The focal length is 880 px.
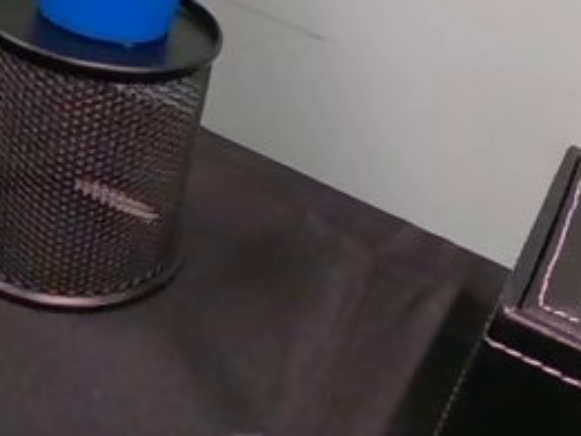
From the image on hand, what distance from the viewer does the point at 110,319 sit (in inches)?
12.76

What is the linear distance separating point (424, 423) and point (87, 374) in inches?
4.63

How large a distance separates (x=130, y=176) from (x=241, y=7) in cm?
48.4

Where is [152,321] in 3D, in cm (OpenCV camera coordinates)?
(-5.0, 3.7, 32.8)

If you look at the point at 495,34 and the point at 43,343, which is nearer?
the point at 43,343

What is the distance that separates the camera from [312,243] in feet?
1.293

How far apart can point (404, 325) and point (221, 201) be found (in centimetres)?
10.3

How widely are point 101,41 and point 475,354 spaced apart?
0.156 meters

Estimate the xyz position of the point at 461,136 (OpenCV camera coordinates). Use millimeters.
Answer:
(144, -68, 724)

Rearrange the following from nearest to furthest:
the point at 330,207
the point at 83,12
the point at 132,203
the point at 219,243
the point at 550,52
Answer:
the point at 83,12
the point at 132,203
the point at 219,243
the point at 330,207
the point at 550,52

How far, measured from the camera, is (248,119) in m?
0.798

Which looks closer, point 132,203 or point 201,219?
point 132,203

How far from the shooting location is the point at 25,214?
302 millimetres

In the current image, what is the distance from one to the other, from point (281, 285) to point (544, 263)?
0.144 m

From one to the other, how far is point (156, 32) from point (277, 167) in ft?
0.506

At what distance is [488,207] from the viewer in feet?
2.437

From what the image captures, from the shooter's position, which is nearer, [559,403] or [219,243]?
[559,403]

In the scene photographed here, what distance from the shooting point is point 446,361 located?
1.138 feet

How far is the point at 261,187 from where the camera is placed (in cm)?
42.3

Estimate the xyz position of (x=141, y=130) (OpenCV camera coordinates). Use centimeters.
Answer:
(-4.7, -2.8, 28.6)

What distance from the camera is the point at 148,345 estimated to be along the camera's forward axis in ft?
1.039

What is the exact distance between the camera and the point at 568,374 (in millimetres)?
216

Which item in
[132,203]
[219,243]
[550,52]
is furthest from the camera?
[550,52]
